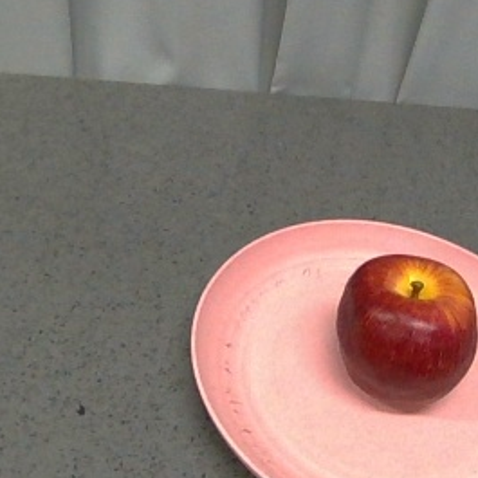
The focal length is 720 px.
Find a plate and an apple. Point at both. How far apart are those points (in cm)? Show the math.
Plate: pixel (466, 471), depth ≈ 38.2 cm
Apple: pixel (406, 311), depth ≈ 38.1 cm
Gap in the image plane ≈ 9.2 cm
Depth gap = 38.2 - 38.1 = 0.1 cm
Total distance = √(gap in the image plane² + depth gap²) = √(9.2² + 0.1²) = 9.2 cm
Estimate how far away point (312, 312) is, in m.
0.47
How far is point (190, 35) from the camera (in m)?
0.72
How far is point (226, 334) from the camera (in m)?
0.44
